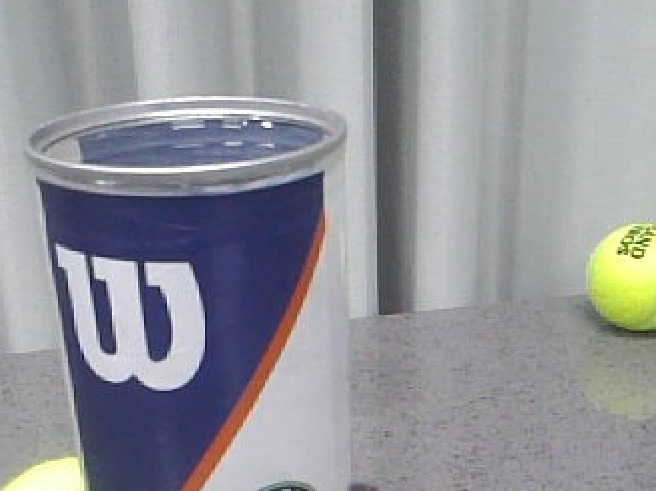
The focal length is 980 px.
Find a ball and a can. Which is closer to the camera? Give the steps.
Ball: at (642, 273), depth ≈ 59.0 cm
Can: at (191, 209), depth ≈ 20.0 cm
Compare the depths: 20.0 < 59.0
Closer to the camera: can
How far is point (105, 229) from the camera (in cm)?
20.4
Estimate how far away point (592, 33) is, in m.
0.636
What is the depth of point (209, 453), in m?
0.226
